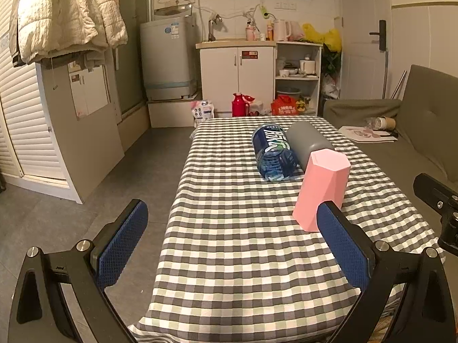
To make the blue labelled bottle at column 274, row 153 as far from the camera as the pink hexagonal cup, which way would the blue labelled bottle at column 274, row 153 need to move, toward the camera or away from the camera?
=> Toward the camera.
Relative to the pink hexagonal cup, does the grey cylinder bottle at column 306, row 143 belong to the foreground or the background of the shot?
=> The background.
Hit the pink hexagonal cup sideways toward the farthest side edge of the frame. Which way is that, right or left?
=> Left.
